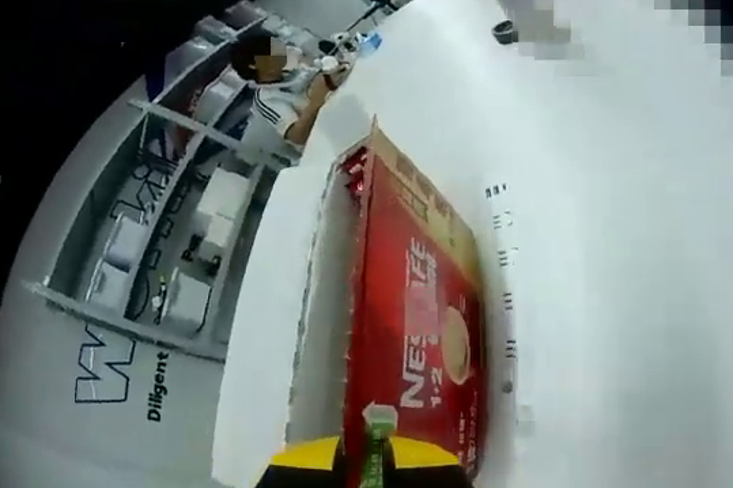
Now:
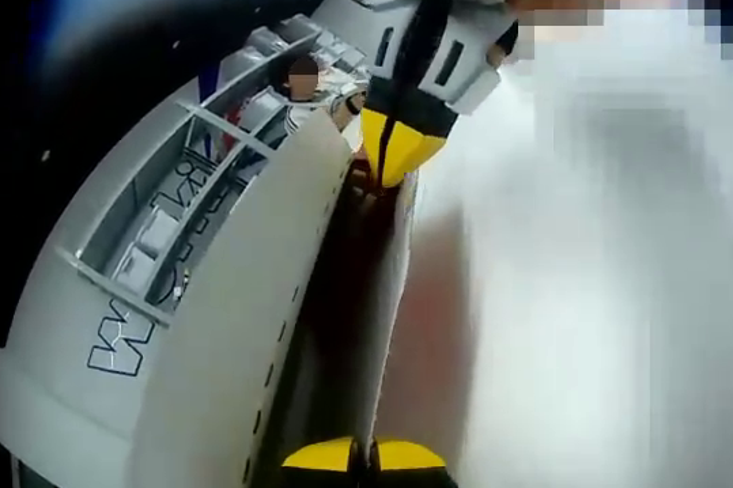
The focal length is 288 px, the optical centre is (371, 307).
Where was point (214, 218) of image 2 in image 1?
[177, 218]
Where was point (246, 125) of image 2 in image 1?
[202, 117]
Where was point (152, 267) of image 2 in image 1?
[126, 280]
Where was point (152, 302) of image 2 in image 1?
[131, 318]
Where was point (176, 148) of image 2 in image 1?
[130, 151]
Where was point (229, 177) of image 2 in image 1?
[189, 174]
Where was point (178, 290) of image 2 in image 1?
[157, 300]
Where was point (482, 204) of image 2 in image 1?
[598, 185]
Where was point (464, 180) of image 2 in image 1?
[567, 159]
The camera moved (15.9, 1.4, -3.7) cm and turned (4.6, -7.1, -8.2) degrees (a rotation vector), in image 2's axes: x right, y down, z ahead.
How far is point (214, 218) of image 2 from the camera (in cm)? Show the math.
In image 1: (177, 218)
Lens distortion: too large to triangulate
Estimated depth ≈ 223.7 cm
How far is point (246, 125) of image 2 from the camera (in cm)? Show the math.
In image 1: (202, 117)
Lens distortion: too large to triangulate
Estimated depth ≈ 222.2 cm
